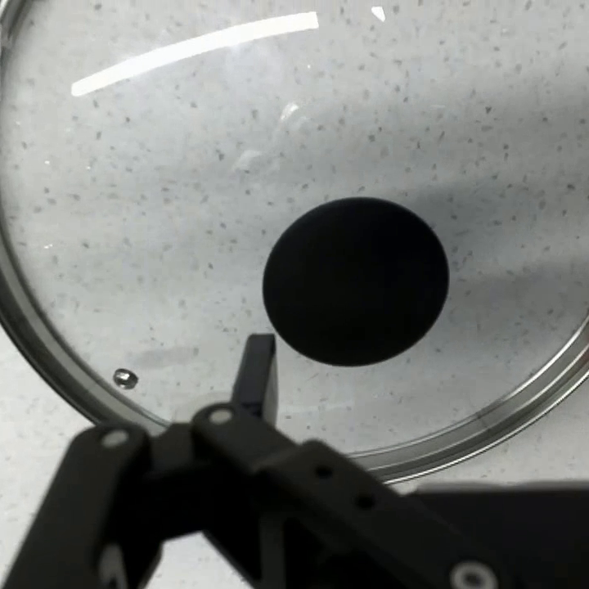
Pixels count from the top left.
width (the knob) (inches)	2.3
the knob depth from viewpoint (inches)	7.2
